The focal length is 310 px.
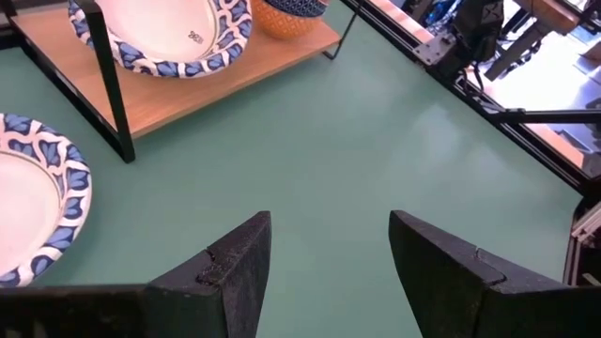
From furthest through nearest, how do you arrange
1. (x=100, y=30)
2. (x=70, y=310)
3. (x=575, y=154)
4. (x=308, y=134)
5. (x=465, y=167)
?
1. (x=575, y=154)
2. (x=465, y=167)
3. (x=308, y=134)
4. (x=100, y=30)
5. (x=70, y=310)

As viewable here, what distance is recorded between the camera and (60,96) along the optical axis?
13.86 inches

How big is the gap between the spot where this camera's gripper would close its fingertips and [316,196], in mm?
288

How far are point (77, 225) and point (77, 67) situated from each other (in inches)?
7.40

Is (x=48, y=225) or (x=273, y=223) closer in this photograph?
(x=48, y=225)

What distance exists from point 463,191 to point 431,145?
94 millimetres

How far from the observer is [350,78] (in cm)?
56.5

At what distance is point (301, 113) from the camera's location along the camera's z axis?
0.473 meters

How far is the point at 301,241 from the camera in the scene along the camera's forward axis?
1.164 ft

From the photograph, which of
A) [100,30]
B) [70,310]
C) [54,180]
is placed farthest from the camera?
[54,180]

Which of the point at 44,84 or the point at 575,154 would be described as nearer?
the point at 44,84

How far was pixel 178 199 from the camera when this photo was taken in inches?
13.12

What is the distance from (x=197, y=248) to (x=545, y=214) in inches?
23.25

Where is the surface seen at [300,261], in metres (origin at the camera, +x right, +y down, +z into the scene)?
(-0.004, 0.101, 0.342)

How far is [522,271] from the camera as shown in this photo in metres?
0.064

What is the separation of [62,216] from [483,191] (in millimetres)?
576

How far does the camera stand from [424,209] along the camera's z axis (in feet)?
1.476

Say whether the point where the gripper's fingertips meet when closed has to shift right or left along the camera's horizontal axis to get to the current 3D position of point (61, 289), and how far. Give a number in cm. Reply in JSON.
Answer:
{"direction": "left", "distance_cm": 3.8}

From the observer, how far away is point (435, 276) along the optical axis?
3.02 inches

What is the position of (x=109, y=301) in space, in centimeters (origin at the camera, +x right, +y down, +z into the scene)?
(-2.2, 1.5, 3.5)

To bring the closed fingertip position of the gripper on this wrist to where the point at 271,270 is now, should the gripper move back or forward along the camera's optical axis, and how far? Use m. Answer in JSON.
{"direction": "forward", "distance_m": 0.216}

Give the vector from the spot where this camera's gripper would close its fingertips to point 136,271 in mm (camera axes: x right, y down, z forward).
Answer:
(-166, 75, 173)

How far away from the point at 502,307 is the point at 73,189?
1.025 ft

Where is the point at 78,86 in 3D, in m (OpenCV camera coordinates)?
(-0.235, -0.089, 0.315)

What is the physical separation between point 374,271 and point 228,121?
271 millimetres

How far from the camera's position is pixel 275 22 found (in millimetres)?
438

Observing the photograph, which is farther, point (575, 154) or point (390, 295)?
point (575, 154)
